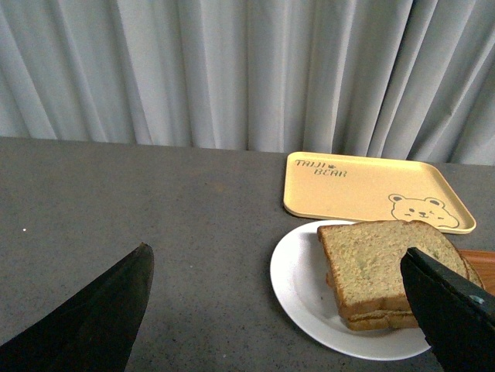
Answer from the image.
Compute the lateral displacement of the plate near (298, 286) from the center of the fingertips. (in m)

right 0.053

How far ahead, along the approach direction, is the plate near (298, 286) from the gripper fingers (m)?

0.188

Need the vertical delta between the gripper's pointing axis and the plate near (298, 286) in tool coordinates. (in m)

down 0.218

